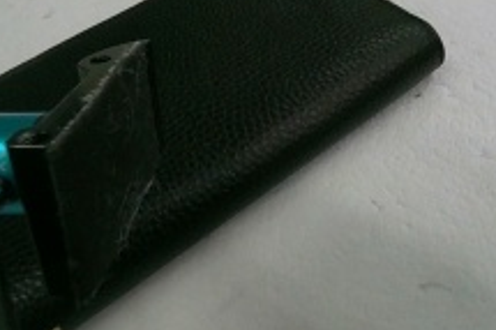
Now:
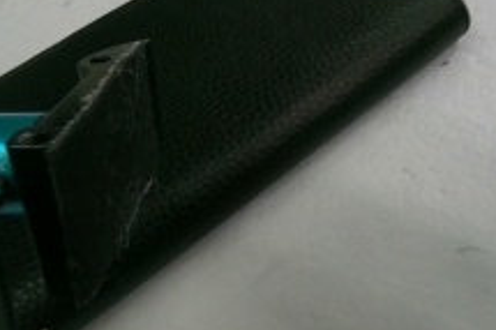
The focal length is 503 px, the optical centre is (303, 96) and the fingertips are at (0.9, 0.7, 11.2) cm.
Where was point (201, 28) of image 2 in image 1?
[179, 50]
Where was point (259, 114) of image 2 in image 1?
[230, 141]
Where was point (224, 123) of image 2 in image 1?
[195, 149]
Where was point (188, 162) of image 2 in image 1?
[170, 176]
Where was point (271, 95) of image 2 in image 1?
[242, 122]
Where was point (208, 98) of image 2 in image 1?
[181, 122]
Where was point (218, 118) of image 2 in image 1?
[188, 144]
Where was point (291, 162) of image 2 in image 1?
[264, 187]
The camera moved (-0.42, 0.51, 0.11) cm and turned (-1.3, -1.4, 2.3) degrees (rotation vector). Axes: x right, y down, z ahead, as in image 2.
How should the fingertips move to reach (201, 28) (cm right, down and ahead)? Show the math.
Match in image 1: (179, 50)
Lens distortion: small
With the camera's turn undone = (179, 50) rotated by (1.3, 1.4, -2.3) degrees = (190, 44)
Disparity in y = 44 - 28 = 16 px
Pixels from centre = 44 - 96 = -52 px
Depth = (focal length * move down - pixels from centre * move ahead) / disparity = (503 * 0.51 - (-52) * 0.11) / 16 = (256.53 - (-5.72)) / 16 = 262.25 / 16 = 16.4 cm
Right of the camera = (x - centre x) * depth / focal length = (201 - 303) * 16.4 / 503 = -3.3 cm
Down from the camera = (y - centre y) * depth / focal length = (28 - 96) * 16.4 / 503 = -2.2 cm
Offset = (right, down, depth) - fingertips = (-3.3, -2.2, 16.4) - (0.9, 0.7, 11.2) = (-4.2, -2.9, 5.2) cm
Would the fingertips close on that exact spot? no
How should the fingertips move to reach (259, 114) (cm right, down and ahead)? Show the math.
Match in image 1: (230, 141)
Lens distortion: small
With the camera's turn undone = (230, 141) rotated by (1.3, 1.4, -2.3) degrees = (244, 132)
Disparity in y = 132 - 114 = 18 px
Pixels from centre = 132 - 96 = 36 px
Depth = (focal length * move down - pixels from centre * move ahead) / disparity = (503 * 0.51 - 36 * 0.11) / 18 = (256.53 - 3.96) / 18 = 252.57 / 18 = 14.0 cm
Right of the camera = (x - centre x) * depth / focal length = (259 - 303) * 14.0 / 503 = -1.2 cm
Down from the camera = (y - centre y) * depth / focal length = (114 - 96) * 14.0 / 503 = 0.5 cm
Offset = (right, down, depth) - fingertips = (-1.2, 0.5, 14.0) - (0.9, 0.7, 11.2) = (-2.1, -0.2, 2.8) cm
Would the fingertips close on that exact spot? no
